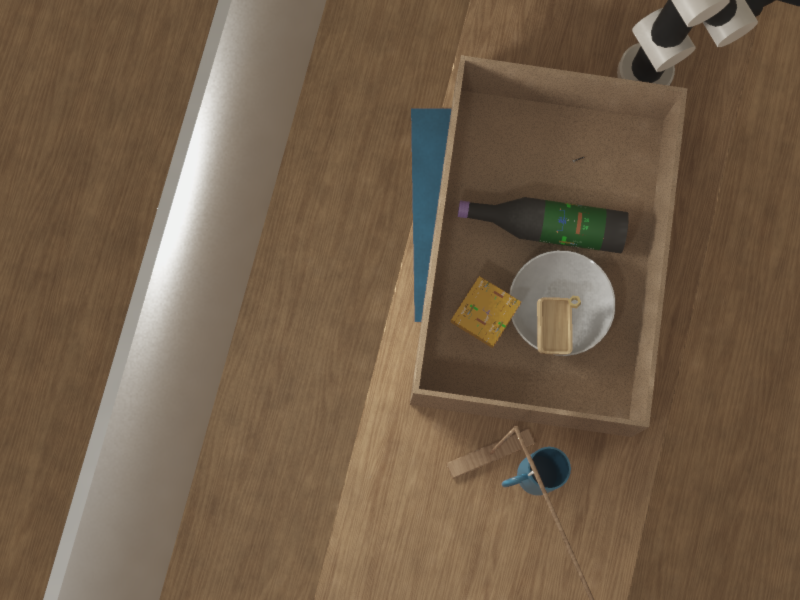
The distance from the camera to the surface at (609, 191) is 2.91 metres.
The distance of the mug located at (547, 468) from the bowl located at (565, 283) is about 0.44 metres.
From the tray located at (554, 326) to the surface at (758, 291) it is 1.12 metres.
The camera is separated from the bowl located at (565, 283) by 2.87 metres.
The box located at (485, 312) lies at roughly 2.79 metres from the camera.
